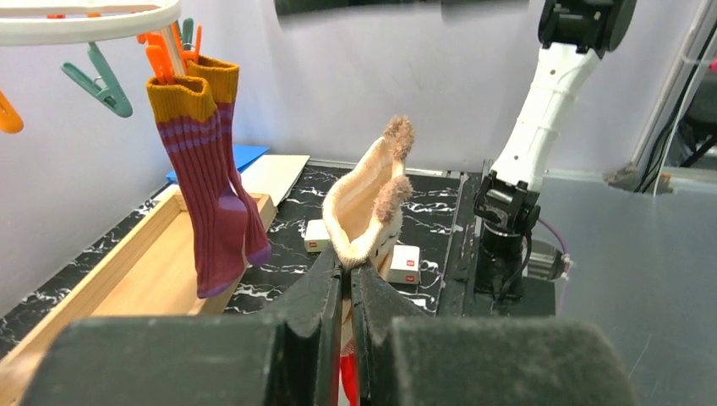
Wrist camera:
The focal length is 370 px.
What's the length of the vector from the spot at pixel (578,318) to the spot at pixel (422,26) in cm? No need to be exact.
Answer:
57 cm
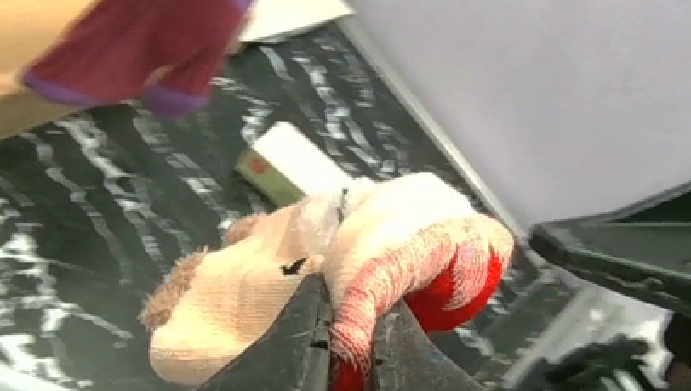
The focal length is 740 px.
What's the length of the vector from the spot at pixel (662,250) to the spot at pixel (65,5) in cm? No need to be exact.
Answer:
56 cm
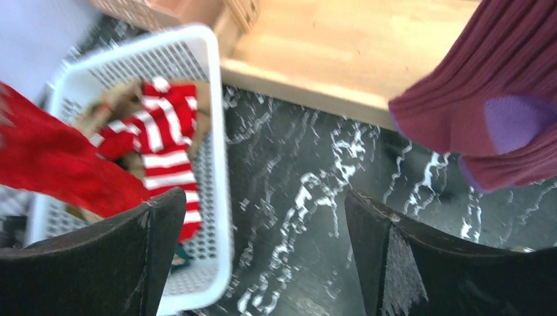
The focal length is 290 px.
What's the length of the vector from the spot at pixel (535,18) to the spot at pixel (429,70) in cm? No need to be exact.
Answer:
30 cm
